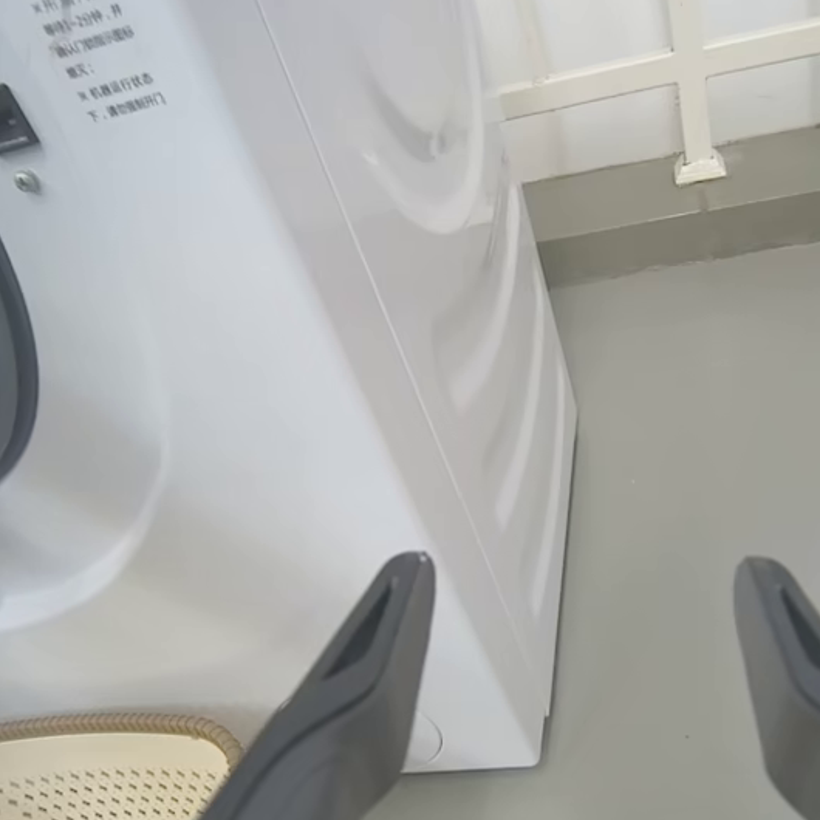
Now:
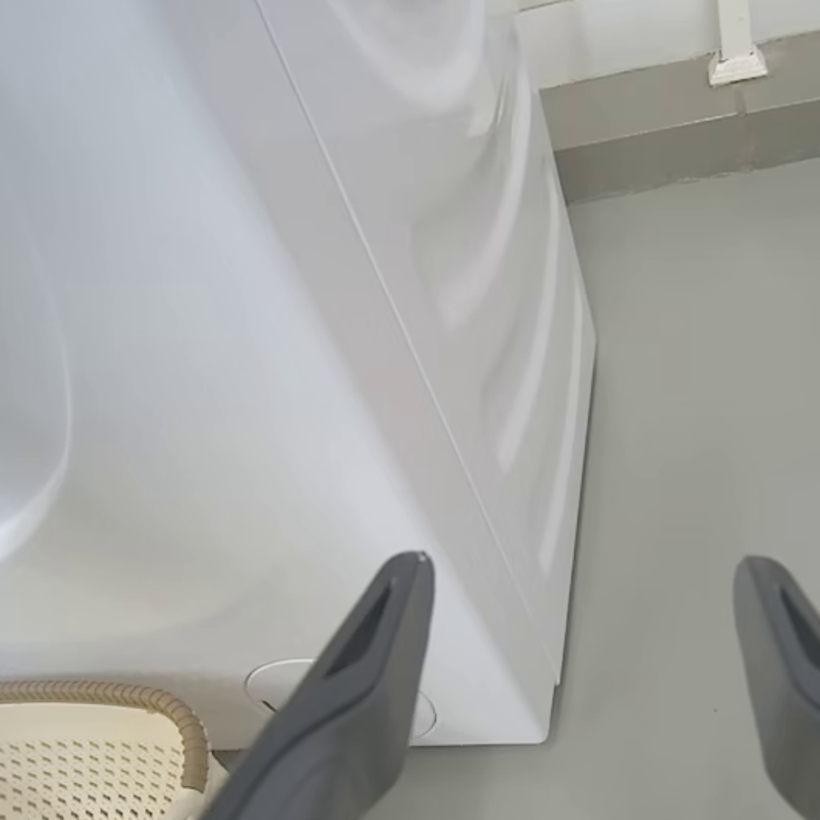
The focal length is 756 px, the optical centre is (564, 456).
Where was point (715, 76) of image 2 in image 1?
[680, 177]
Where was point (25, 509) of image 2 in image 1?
[101, 558]
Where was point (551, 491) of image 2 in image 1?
[540, 544]
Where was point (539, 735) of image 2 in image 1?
[532, 759]
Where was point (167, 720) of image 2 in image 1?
[211, 745]
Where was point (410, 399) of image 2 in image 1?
[428, 465]
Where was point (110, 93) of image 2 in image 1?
[227, 247]
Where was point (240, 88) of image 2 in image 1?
[316, 240]
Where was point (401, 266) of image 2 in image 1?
[422, 360]
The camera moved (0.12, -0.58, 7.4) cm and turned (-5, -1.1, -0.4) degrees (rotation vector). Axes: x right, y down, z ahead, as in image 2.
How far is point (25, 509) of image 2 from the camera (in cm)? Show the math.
In image 1: (101, 558)
Lens distortion: too large to triangulate
Depth ≈ 32.7 cm
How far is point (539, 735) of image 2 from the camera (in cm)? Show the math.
In image 1: (532, 759)
Lens distortion: small
Corrected for the turn = (532, 759) rotated by (5, 1.1, 0.4) degrees = (545, 684)
Shift in y = 684 - 735 = -51 px
Pixels from centre = 684 - 456 = 228 px
Depth = (focal length * move down - pixels from centre * move ahead) / shift = (756 * (-0.58) - 228 * 7.4) / (-51) = (-438.48 - 1687.2) / (-51) = -2125.68 / (-51) = 41.7 cm
